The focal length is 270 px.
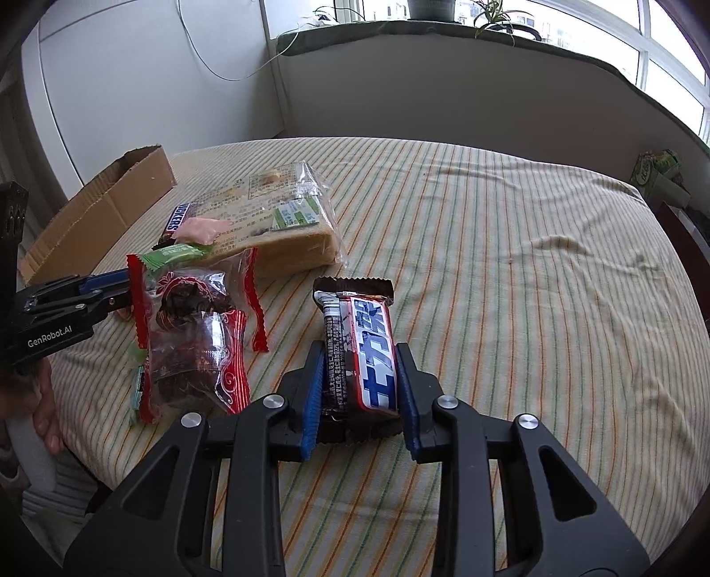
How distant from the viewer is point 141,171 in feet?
0.78

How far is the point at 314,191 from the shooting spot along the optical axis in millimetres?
164

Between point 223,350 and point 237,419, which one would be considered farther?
point 223,350

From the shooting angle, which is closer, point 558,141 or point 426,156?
point 426,156

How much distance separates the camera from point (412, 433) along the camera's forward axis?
6.7 centimetres

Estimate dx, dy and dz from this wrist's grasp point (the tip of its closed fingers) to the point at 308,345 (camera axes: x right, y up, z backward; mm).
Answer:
(-26, 3, -8)

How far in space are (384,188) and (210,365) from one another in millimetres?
195

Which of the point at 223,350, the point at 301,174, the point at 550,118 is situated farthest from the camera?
the point at 550,118

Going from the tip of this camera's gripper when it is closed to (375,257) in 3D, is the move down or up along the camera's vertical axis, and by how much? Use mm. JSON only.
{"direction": "up", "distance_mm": 51}

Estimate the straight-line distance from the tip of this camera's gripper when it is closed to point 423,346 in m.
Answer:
0.03

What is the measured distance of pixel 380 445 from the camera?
10.2 cm

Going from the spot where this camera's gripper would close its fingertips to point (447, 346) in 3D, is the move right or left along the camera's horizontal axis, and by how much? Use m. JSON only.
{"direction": "right", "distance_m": 0.044}

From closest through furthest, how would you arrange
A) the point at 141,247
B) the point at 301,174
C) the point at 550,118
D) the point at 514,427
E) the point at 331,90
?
the point at 514,427 < the point at 301,174 < the point at 141,247 < the point at 550,118 < the point at 331,90

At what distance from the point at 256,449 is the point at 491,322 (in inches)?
5.07

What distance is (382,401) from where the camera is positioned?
94mm

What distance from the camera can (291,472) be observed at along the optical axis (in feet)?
0.31

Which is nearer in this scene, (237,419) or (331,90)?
(237,419)

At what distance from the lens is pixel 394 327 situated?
0.461 ft

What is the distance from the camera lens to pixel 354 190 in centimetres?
23.1

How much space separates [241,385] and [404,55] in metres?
0.72

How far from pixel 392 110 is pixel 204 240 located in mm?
661

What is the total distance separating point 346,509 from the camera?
0.08 metres

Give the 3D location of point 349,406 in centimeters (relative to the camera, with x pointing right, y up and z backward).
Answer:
(-0.3, -4.6, -9.2)

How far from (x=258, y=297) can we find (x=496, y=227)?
176 millimetres

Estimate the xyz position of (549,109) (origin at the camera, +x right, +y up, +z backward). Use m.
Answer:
(0.475, 0.423, -0.447)

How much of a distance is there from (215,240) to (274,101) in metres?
0.76

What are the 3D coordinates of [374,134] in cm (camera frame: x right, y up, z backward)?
(5.0, 40.9, -68.9)
